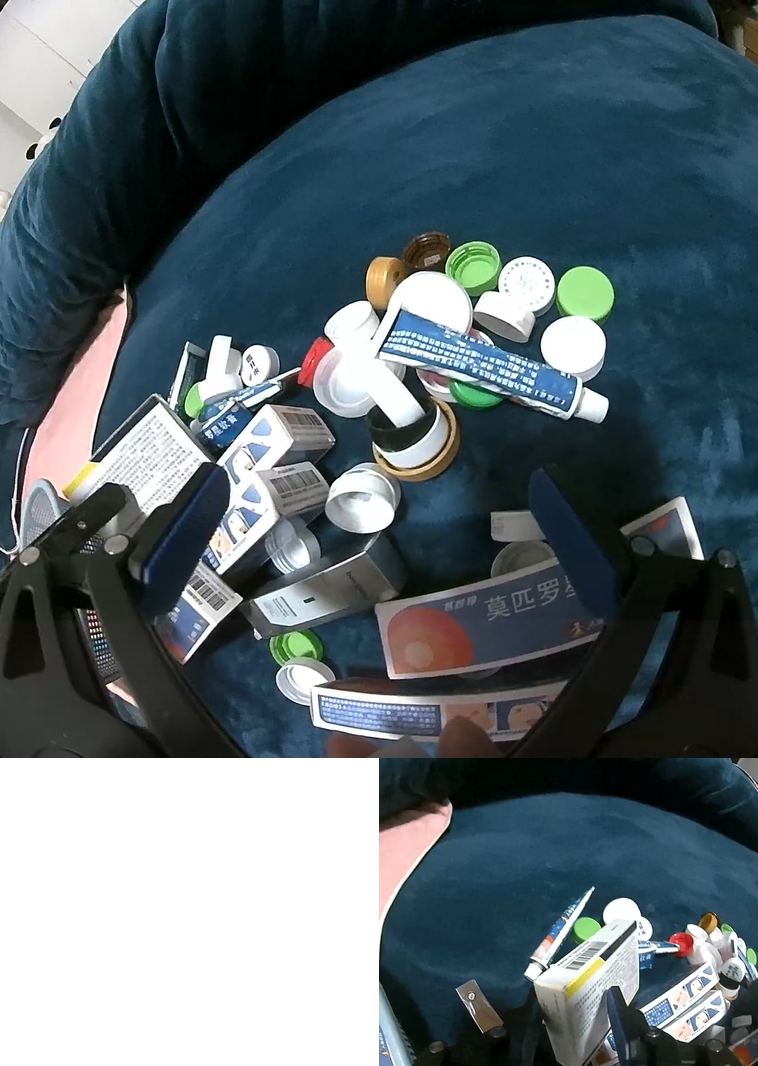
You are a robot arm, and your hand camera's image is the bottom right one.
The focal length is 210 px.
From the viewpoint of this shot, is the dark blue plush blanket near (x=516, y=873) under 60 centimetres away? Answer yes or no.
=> Yes
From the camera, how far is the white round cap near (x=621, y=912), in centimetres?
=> Approximately 21.6 centimetres
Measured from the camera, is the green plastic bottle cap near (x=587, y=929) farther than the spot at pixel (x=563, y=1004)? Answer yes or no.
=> Yes
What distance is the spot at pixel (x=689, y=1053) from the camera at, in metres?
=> Approximately 0.059 metres
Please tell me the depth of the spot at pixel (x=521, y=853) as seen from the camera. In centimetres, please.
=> Approximately 28.8 centimetres
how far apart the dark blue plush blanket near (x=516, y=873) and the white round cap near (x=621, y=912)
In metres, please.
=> Approximately 0.136 metres
